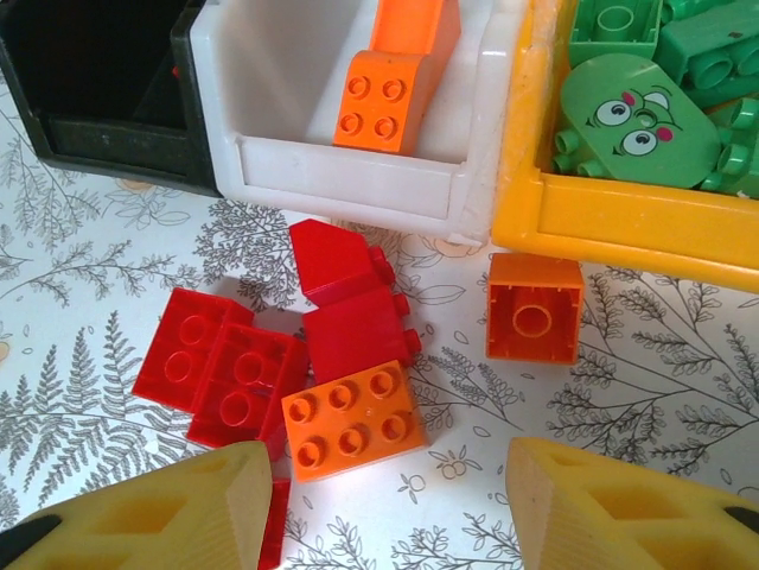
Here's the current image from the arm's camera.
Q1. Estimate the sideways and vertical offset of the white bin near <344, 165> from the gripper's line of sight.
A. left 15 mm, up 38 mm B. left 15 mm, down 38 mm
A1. A

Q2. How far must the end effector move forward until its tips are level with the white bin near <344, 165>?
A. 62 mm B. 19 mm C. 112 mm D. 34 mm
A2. C

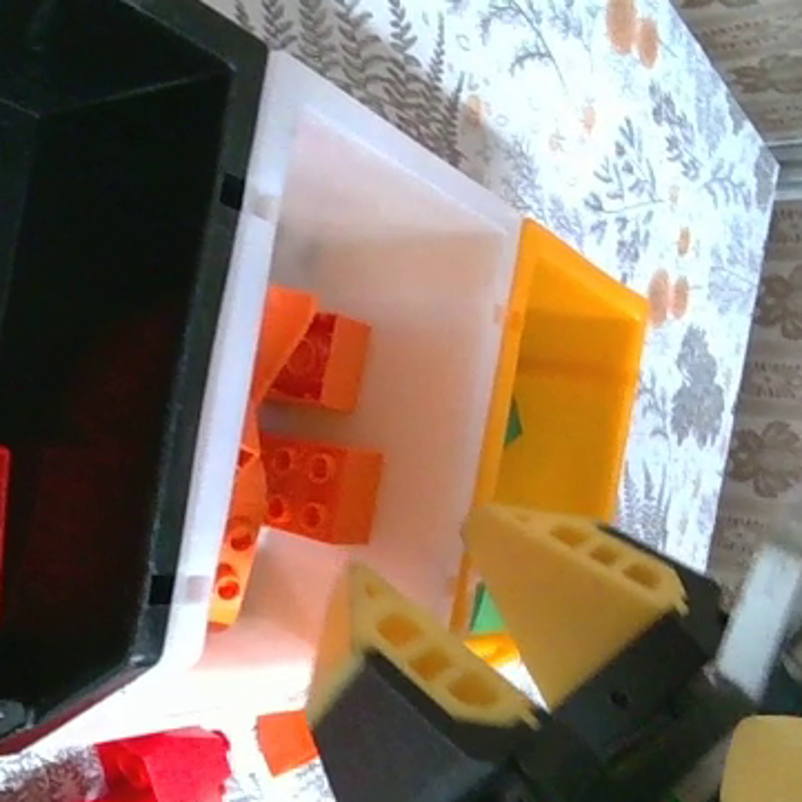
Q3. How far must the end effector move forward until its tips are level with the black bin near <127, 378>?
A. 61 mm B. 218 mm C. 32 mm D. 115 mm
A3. D

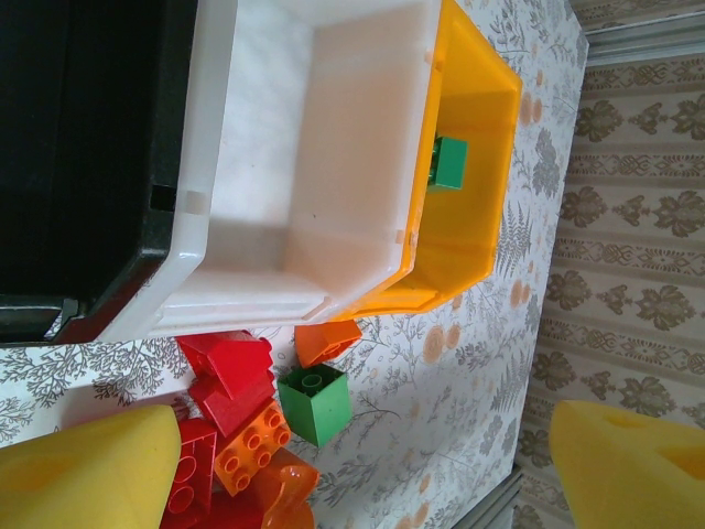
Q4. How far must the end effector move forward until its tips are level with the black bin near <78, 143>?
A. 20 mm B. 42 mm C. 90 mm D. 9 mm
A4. C

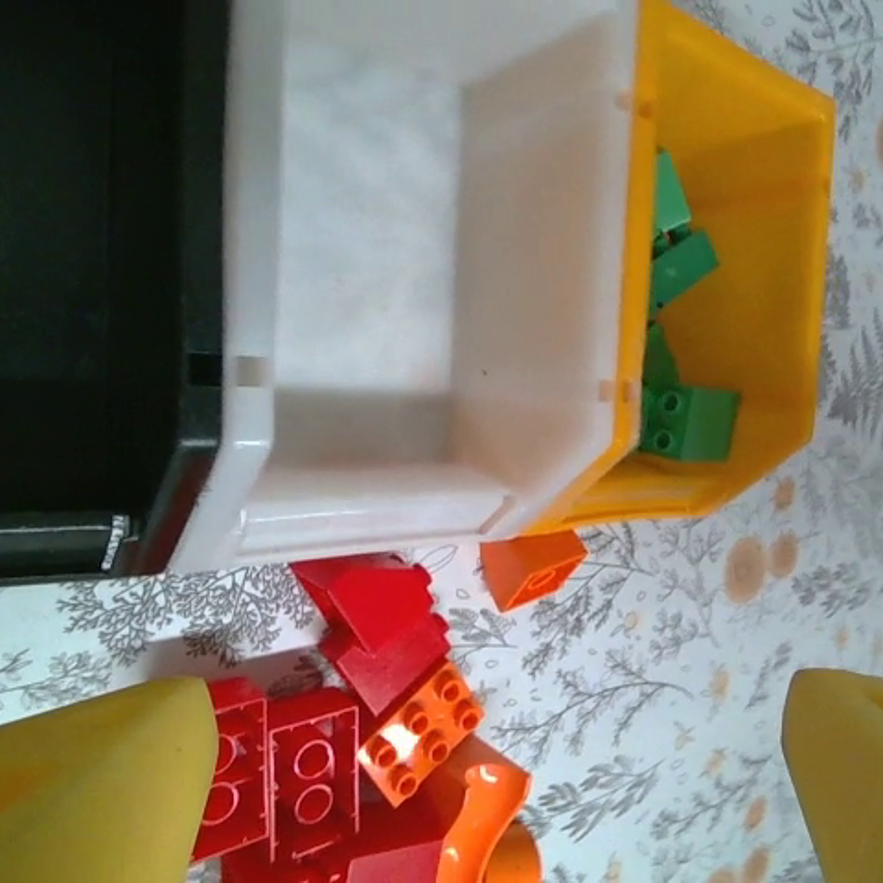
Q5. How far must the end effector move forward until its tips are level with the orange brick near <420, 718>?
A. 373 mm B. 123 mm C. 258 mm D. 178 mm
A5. B

